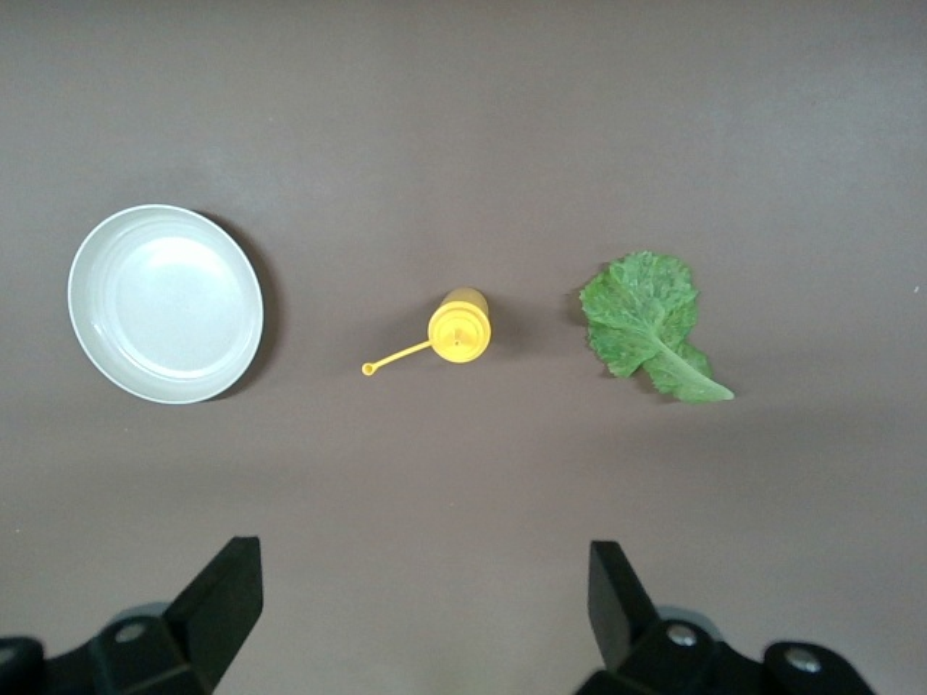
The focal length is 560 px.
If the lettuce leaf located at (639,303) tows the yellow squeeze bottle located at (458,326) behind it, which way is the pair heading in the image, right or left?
right
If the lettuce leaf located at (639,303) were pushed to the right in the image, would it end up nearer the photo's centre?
no
